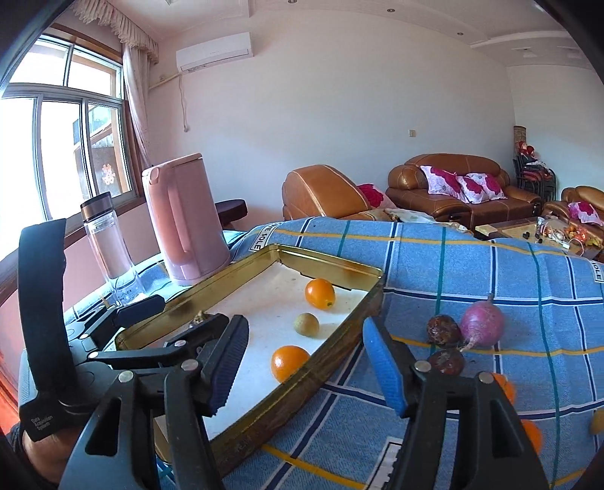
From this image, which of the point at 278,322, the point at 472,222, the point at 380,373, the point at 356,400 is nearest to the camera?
the point at 380,373

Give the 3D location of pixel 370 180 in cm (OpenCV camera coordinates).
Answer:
(74.5, -90.6, 246.4)

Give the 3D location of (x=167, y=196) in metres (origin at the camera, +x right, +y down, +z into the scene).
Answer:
(-0.195, -0.089, 0.280)

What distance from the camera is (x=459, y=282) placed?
9.86 inches

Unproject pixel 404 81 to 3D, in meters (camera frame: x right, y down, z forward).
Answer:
(1.190, -2.130, 1.963)

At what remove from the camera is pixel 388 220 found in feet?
3.582

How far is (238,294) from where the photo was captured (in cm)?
32.9

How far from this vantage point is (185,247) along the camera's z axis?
1.137 feet

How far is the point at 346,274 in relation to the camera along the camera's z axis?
302mm

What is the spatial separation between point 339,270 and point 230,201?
6.814 feet

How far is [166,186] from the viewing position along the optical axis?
27.7cm

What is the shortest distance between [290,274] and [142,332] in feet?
0.779

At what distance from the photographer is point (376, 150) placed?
2321mm

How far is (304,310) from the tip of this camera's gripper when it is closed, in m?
0.158

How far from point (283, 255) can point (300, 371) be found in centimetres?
23.7

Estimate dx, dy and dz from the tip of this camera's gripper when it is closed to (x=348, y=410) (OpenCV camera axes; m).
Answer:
(0.036, 0.089, 0.032)

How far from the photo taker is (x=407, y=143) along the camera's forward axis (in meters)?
2.308

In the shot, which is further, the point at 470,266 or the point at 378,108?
the point at 378,108

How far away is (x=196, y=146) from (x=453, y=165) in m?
2.912

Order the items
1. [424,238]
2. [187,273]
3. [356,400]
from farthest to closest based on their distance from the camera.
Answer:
[187,273]
[424,238]
[356,400]

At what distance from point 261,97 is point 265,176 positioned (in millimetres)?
881

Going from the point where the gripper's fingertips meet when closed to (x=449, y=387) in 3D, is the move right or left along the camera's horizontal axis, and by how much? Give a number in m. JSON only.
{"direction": "right", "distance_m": 0.050}

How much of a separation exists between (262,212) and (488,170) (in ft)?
9.776

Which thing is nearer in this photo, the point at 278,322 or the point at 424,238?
the point at 278,322

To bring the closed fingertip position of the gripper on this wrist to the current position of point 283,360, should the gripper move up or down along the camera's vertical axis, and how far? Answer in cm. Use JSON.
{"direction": "down", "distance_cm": 4.7}

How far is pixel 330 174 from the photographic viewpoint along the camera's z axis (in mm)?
1313

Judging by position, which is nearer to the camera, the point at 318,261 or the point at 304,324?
the point at 304,324
